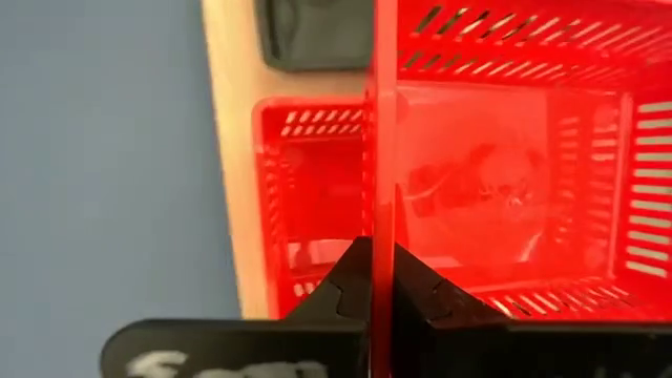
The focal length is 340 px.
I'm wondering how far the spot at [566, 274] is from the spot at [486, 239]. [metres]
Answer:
The straight-line distance between the spot at [486, 239] and the spot at [566, 274] is 0.059 m.
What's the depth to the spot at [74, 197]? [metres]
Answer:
The z-distance from the camera to the spot at [74, 197] is 0.217 m.
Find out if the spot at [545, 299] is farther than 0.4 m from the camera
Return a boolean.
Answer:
false
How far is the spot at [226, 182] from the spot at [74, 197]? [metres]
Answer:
The spot at [226, 182] and the spot at [74, 197] are 0.108 m apart.
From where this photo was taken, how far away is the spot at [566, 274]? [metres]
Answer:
The range from the camera to the spot at [566, 274] is 0.205 m.
